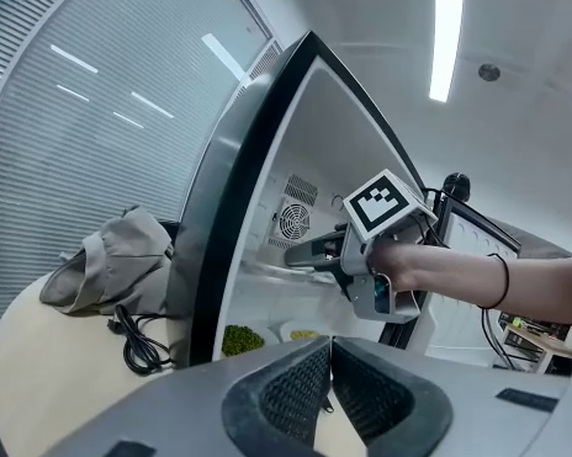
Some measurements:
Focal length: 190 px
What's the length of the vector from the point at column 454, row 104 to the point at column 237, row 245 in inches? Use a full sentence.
Going straight from the point at column 454, row 104 to the point at column 237, row 245 covers 136.1 inches.
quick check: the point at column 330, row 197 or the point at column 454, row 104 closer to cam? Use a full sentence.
Between the point at column 330, row 197 and the point at column 454, row 104, the lens is nearest to the point at column 330, row 197.
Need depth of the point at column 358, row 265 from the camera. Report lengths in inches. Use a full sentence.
The point at column 358, row 265 appears at a camera distance of 7.1 inches.
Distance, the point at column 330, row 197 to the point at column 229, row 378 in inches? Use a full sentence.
The point at column 330, row 197 and the point at column 229, row 378 are 18.1 inches apart.
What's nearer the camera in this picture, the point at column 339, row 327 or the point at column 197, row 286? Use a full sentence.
Between the point at column 339, row 327 and the point at column 197, row 286, the one closer to the camera is the point at column 197, row 286.
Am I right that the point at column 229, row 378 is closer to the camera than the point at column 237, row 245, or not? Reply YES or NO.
YES
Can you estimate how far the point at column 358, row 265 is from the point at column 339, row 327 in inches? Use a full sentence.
The estimated distance from the point at column 358, row 265 to the point at column 339, row 327 is 13.5 inches.
